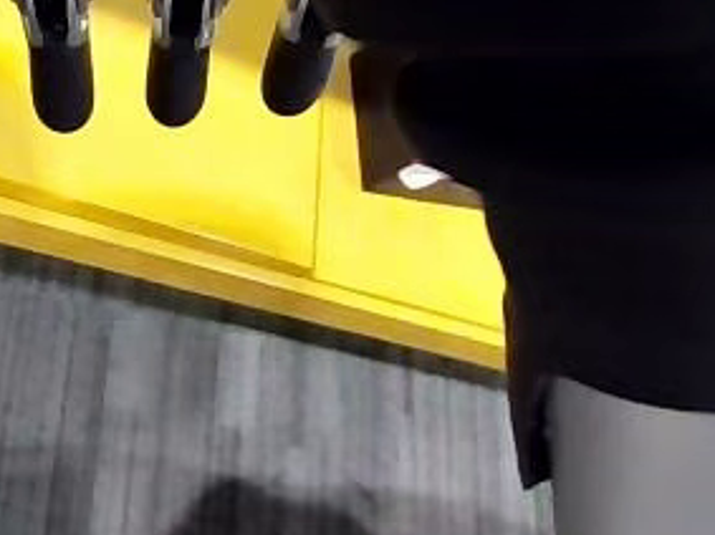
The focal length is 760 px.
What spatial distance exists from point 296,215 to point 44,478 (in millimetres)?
275

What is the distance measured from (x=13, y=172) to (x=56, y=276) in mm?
217

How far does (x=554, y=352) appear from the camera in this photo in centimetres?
8.4

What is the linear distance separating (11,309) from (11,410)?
0.245ft

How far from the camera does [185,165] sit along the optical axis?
418 millimetres

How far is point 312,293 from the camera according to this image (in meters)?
0.451

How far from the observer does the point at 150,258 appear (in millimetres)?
403

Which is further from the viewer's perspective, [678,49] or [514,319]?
[514,319]

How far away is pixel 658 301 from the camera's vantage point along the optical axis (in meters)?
0.069

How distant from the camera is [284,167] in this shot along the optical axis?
0.452 m

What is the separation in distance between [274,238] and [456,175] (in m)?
0.377

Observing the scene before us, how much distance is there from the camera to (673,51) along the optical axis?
5.2 centimetres

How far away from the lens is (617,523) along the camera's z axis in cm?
10.1

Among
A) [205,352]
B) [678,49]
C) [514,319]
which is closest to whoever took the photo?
[678,49]

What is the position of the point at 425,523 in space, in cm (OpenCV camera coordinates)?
(5.4, 22.1, 69.6)

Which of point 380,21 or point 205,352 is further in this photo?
point 205,352

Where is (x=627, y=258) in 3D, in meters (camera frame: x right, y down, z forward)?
(0.021, -0.001, 0.065)

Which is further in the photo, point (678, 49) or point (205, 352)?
point (205, 352)

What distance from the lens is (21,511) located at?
514 millimetres

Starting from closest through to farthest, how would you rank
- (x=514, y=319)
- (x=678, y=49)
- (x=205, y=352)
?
(x=678, y=49) → (x=514, y=319) → (x=205, y=352)

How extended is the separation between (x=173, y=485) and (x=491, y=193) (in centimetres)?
56.1

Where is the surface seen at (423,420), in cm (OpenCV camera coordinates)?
(5.5, 13.8, 72.3)

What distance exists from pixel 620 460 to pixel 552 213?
1.56 inches
